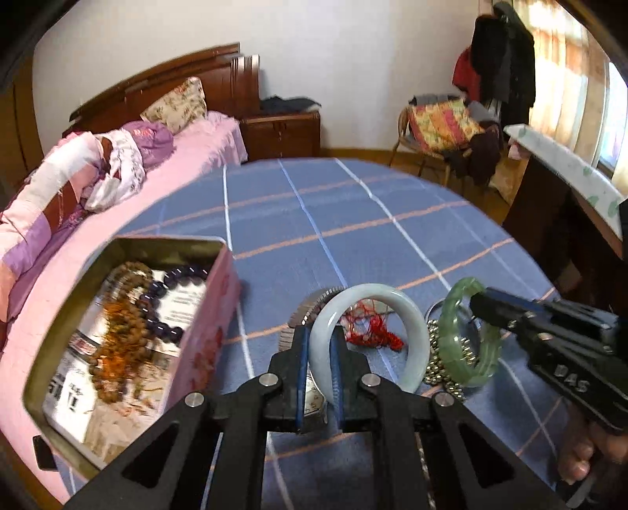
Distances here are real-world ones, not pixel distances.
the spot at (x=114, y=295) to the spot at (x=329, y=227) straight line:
24.1 cm
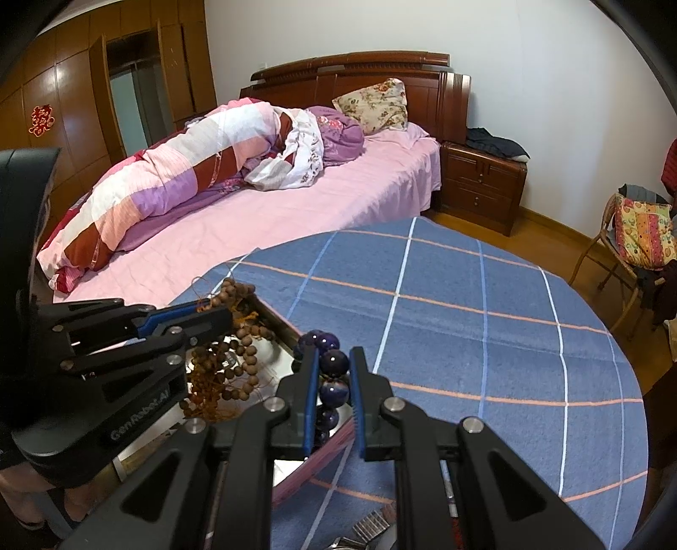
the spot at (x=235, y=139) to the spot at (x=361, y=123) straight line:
86.7 cm
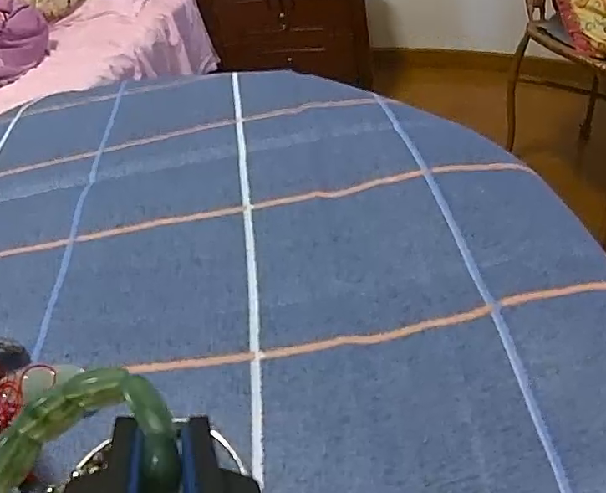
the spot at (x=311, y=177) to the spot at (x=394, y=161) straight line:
4.5 cm
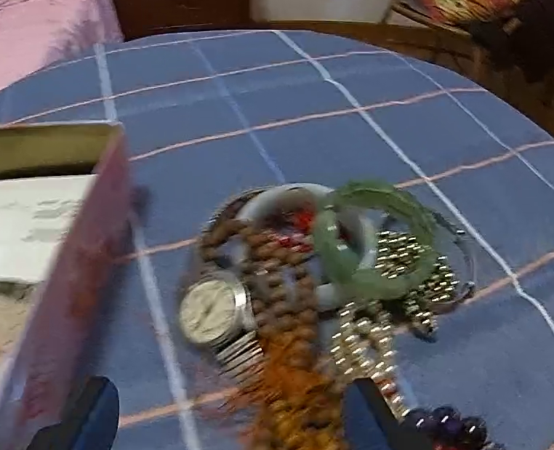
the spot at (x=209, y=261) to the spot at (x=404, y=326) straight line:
9.8 cm
